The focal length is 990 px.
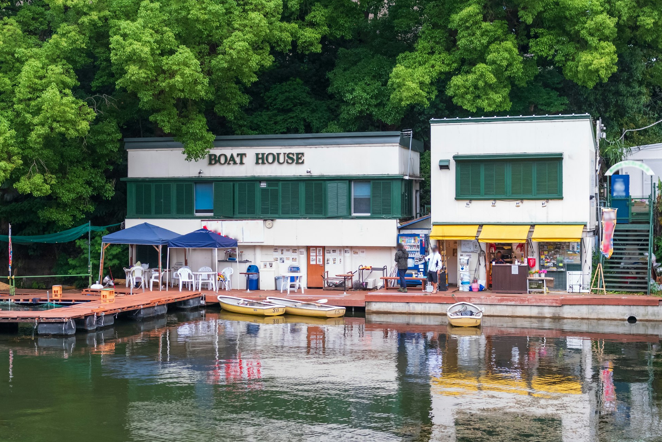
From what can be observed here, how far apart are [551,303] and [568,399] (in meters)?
10.4

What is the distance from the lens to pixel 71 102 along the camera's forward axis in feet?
111

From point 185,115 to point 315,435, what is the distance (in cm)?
2155

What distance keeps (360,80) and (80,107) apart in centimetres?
1082

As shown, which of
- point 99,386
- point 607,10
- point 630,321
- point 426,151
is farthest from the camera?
point 426,151

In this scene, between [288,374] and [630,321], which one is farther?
[630,321]

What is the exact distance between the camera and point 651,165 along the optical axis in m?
42.4

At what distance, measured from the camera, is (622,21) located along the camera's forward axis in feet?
114

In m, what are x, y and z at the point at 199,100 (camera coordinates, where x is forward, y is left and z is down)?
(36.62, 4.93, -4.50)

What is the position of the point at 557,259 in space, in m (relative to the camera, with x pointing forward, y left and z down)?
(33.45, -7.47, 1.29)

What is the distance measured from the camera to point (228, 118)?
37727mm

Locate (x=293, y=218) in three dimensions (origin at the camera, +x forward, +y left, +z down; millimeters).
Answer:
(35750, 1386, -91)

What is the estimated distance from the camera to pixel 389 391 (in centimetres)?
2039

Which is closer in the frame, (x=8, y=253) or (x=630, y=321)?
(x=630, y=321)

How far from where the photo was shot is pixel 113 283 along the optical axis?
3635cm

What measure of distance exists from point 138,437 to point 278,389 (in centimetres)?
455

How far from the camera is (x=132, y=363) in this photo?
2370 cm

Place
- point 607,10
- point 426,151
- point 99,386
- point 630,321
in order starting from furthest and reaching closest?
1. point 426,151
2. point 607,10
3. point 630,321
4. point 99,386

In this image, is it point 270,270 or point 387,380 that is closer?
point 387,380

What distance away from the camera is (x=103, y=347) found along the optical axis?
26.1m

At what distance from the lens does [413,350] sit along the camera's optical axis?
83.8 ft

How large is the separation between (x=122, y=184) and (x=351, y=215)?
10.1 m

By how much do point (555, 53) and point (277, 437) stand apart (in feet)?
74.9
